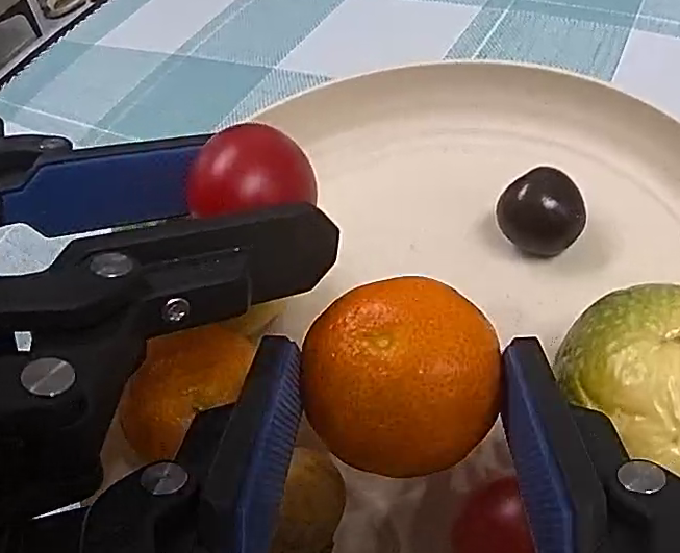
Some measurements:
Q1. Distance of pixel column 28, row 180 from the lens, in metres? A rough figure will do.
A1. 0.16

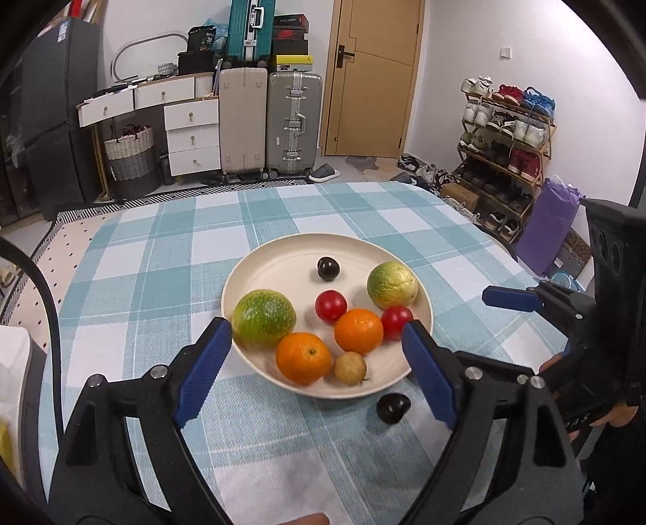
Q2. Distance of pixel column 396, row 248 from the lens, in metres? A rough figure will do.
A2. 0.41

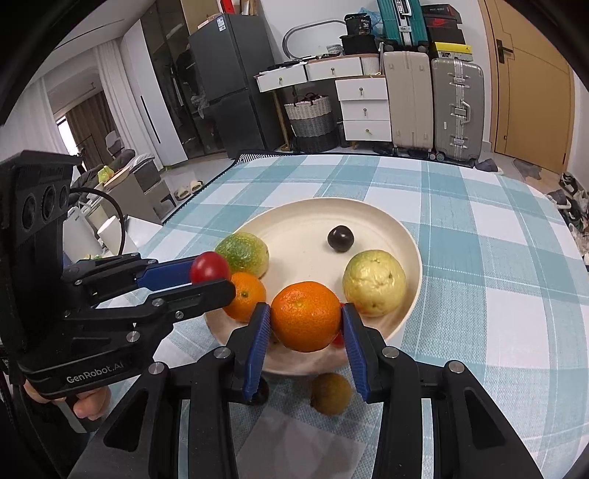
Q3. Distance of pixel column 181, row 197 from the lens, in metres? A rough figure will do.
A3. 1.66

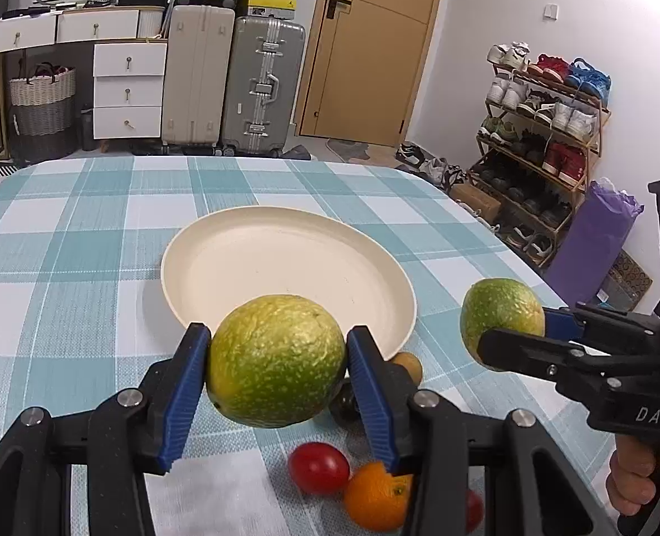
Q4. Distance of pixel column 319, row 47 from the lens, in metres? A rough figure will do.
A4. 2.28

